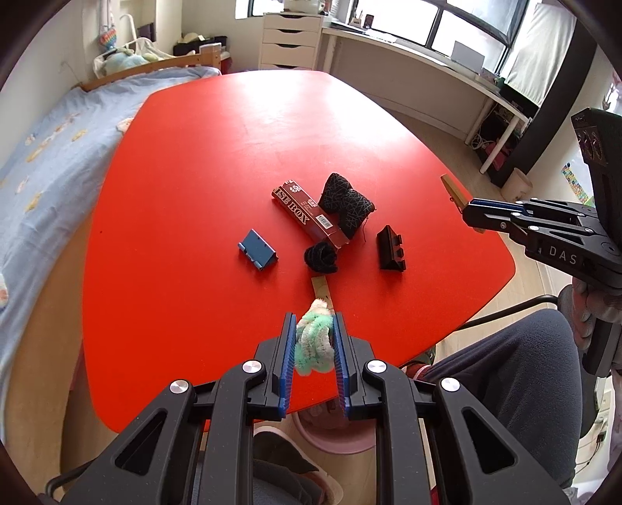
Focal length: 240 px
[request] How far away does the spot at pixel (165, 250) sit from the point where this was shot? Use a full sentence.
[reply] The camera is separated from the spot at pixel (165, 250) by 19.4 cm.
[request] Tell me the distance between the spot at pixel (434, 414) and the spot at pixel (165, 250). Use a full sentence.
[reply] A straight line from the spot at pixel (434, 414) to the spot at pixel (165, 250) would be 22.9 cm long.
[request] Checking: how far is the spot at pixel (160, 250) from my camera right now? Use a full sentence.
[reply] The spot at pixel (160, 250) is at a depth of 19.3 cm.
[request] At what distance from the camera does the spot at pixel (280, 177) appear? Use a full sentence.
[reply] The z-distance from the camera to the spot at pixel (280, 177) is 26.6 cm.
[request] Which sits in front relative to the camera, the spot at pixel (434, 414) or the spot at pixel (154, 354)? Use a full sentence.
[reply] Of the two, the spot at pixel (434, 414) and the spot at pixel (154, 354), the one nearest the camera is the spot at pixel (434, 414).
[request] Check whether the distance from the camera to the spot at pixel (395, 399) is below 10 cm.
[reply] Yes
